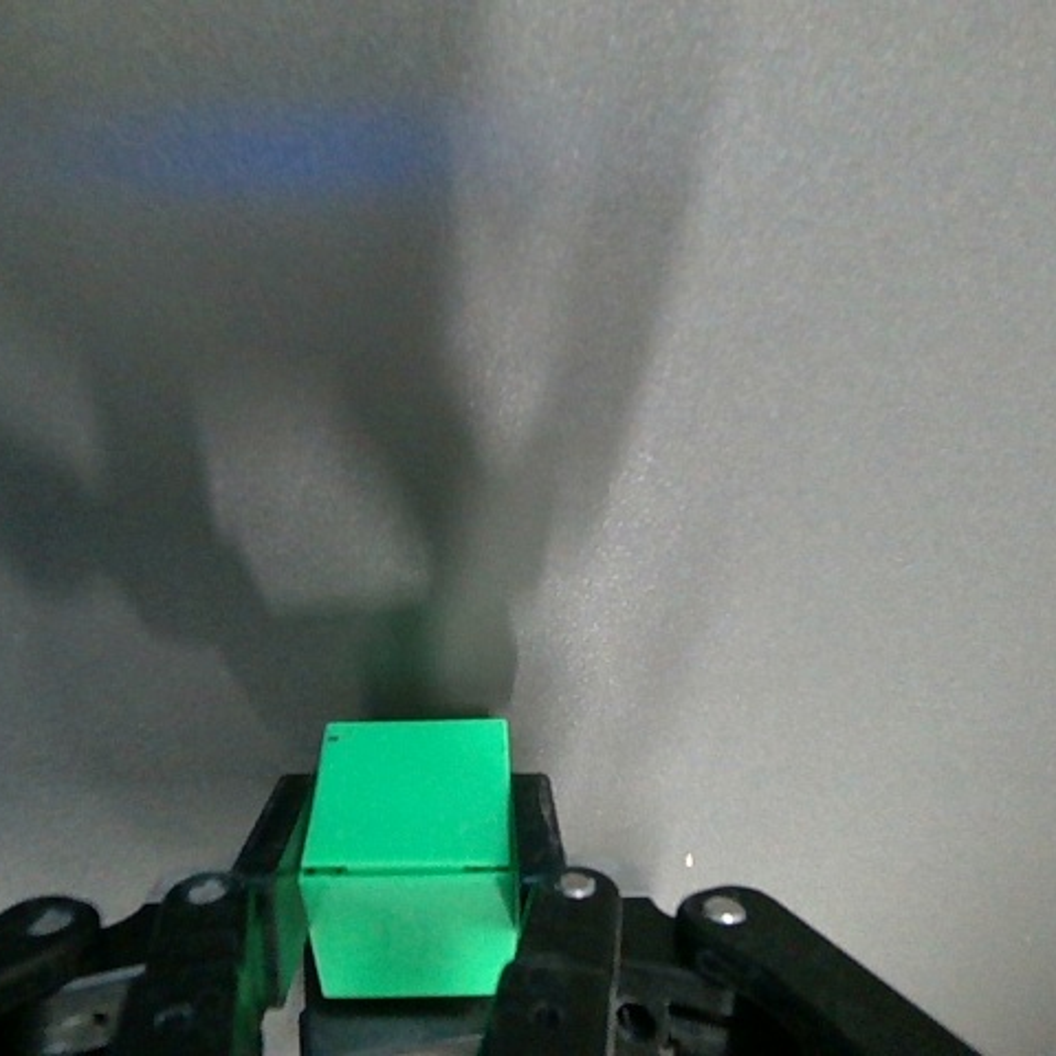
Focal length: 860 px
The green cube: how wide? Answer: ~1.3in
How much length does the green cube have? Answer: ~1.8in
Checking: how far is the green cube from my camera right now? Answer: ~5.2in
